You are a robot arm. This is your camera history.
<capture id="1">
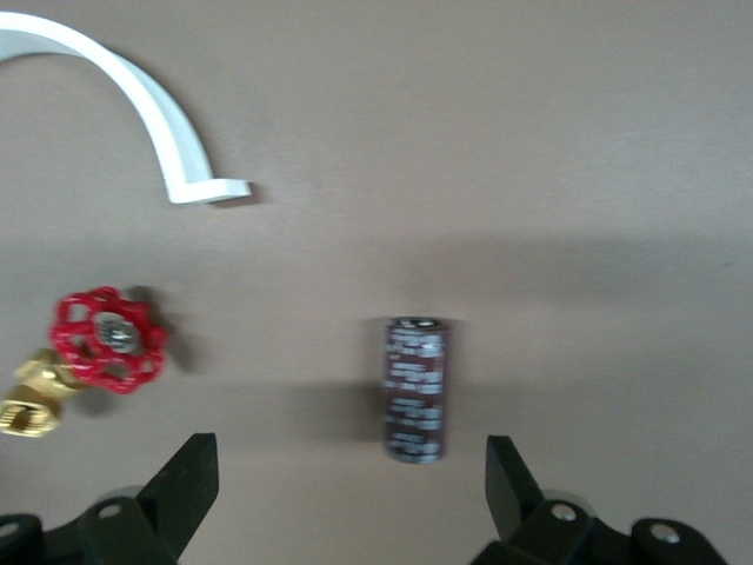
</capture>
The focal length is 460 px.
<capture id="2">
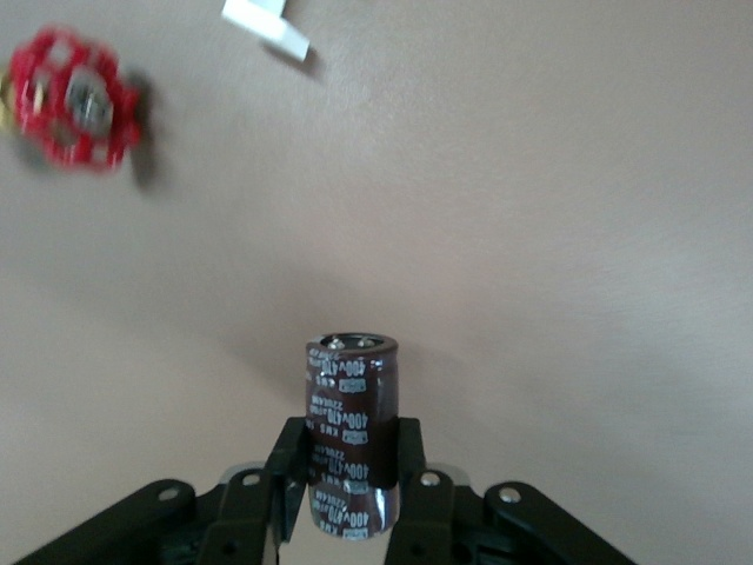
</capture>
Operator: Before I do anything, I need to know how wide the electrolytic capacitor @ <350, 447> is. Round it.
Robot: 3 cm.
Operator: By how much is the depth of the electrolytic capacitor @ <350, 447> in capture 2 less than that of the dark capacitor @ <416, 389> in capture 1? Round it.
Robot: 6 cm.
